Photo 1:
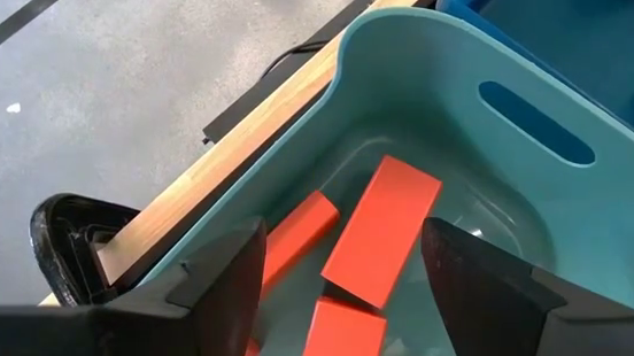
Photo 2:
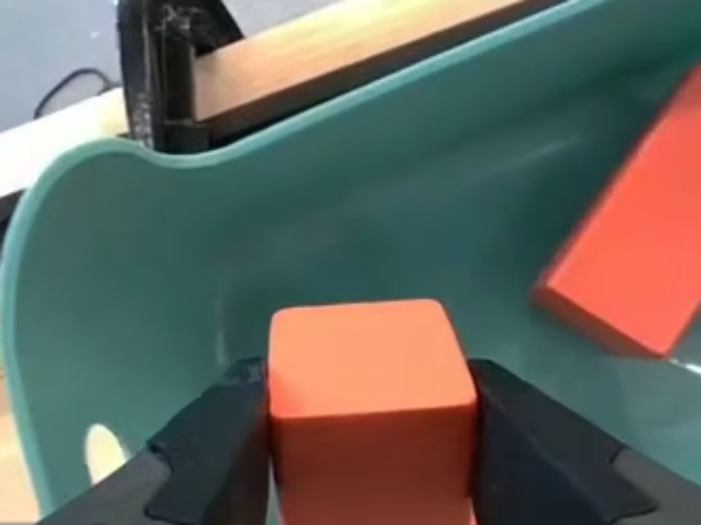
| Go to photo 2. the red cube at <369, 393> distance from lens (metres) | 0.091 |
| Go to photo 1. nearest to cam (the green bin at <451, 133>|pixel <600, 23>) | green bin at <451, 133> |
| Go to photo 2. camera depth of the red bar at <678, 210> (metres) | 0.148 |
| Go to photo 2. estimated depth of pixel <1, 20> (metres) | 1.149 |
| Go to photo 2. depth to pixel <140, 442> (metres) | 0.142 |
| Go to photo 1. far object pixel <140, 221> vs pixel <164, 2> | pixel <164, 2> |
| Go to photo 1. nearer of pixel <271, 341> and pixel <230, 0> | pixel <271, 341> |
